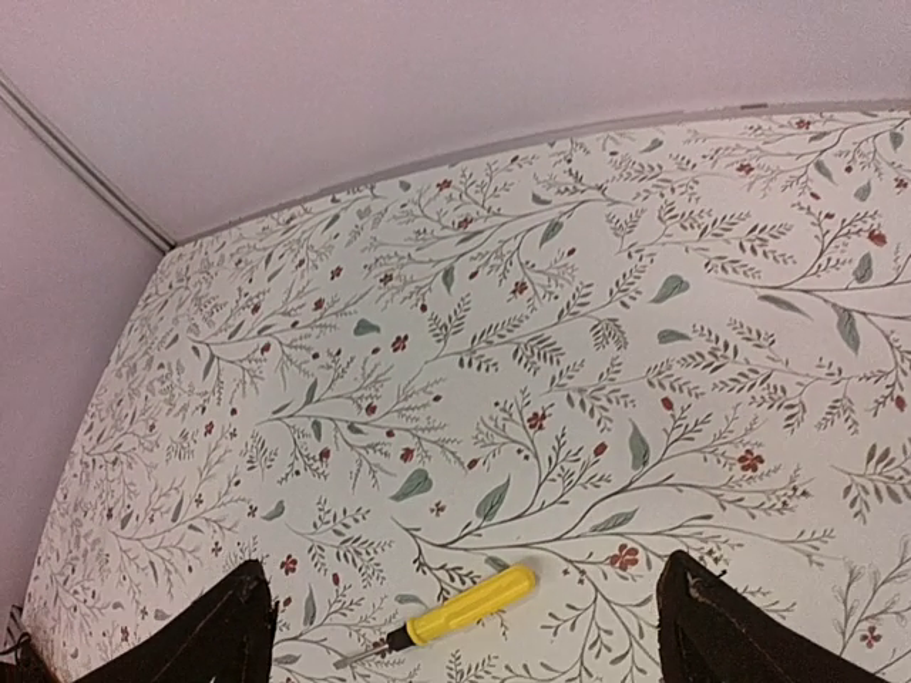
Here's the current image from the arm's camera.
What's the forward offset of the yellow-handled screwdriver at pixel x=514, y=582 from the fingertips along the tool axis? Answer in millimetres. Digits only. 103
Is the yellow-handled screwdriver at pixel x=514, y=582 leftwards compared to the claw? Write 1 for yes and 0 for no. 0
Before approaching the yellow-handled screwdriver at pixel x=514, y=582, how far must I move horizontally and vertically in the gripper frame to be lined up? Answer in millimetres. right 31, then down 141
